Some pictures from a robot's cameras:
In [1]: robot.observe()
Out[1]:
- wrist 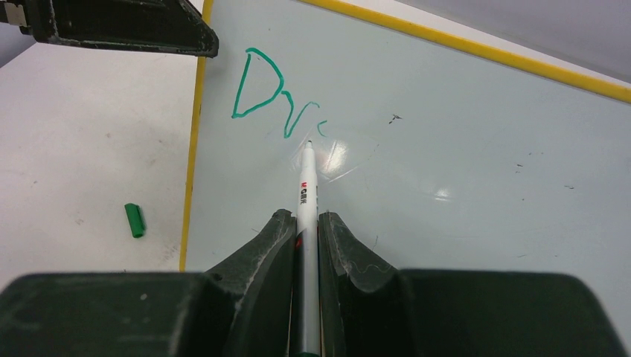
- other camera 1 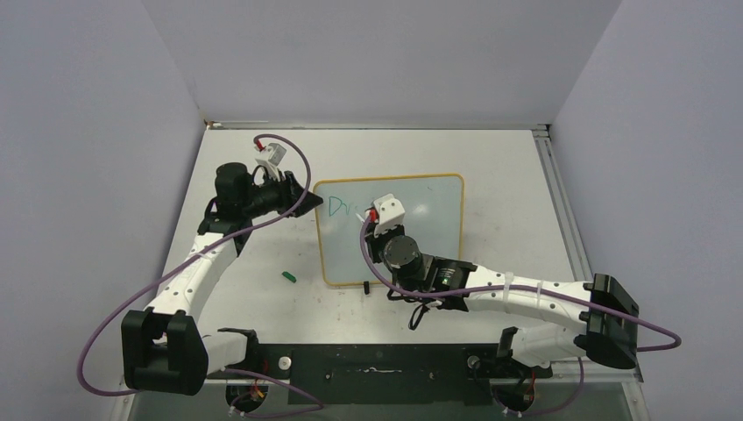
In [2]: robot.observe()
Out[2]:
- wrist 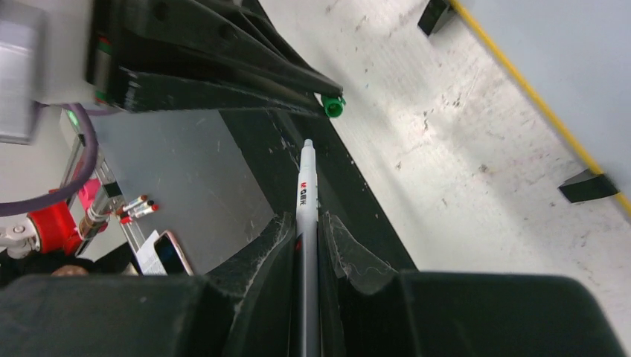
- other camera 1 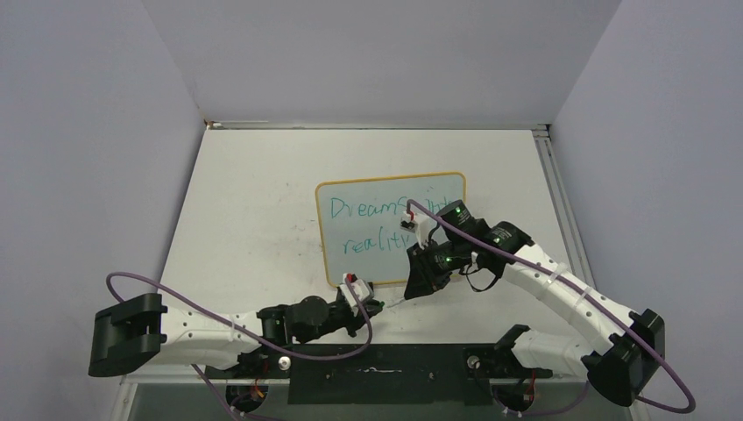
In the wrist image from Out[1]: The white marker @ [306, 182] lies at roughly 16.7 centimetres from the camera.
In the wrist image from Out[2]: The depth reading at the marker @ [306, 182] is 16.3 centimetres.
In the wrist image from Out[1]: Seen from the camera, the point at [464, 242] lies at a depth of 20.0 centimetres.
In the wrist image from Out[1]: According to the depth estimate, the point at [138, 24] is 17.5 centimetres from the camera.
